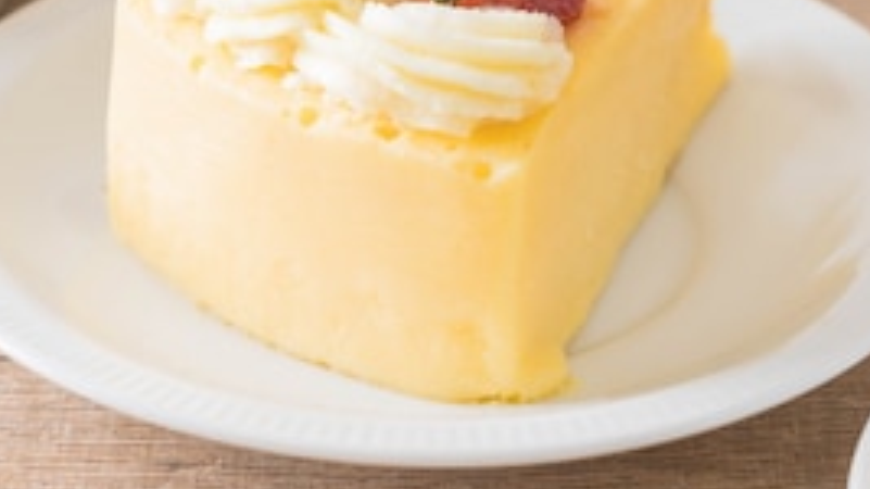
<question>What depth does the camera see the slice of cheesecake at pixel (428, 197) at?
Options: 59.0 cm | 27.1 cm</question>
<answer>59.0 cm</answer>
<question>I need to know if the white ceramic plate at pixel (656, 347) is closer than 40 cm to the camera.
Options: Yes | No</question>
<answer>No</answer>
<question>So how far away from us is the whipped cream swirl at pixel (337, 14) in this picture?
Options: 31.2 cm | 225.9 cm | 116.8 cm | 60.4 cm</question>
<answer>60.4 cm</answer>
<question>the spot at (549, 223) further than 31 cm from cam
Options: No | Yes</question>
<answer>Yes</answer>
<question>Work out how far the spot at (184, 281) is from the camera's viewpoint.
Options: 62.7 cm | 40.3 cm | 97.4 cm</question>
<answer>62.7 cm</answer>
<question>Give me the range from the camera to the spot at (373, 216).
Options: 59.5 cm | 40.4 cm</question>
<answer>59.5 cm</answer>
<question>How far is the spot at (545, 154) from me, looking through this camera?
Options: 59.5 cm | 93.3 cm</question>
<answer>59.5 cm</answer>
